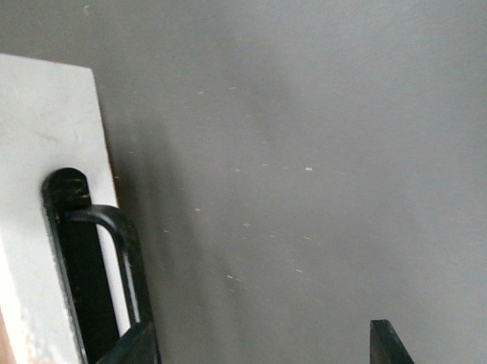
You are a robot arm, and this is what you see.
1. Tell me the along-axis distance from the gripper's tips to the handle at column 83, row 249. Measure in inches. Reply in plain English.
1.3 inches or so.
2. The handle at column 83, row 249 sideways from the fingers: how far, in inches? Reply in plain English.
Just about 3.8 inches left.
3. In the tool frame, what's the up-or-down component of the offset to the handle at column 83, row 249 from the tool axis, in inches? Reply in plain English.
1.4 inches up in the wrist view.
